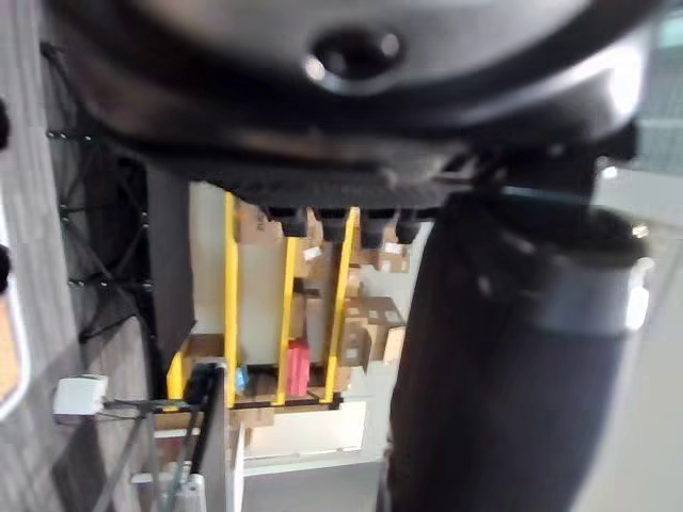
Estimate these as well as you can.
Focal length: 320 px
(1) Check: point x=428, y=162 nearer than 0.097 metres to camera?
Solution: Yes
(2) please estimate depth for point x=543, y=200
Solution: 0.046 metres
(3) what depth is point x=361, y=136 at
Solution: 0.043 metres
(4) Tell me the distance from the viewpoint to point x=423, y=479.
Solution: 0.064 metres
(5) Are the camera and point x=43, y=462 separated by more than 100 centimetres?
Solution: Yes
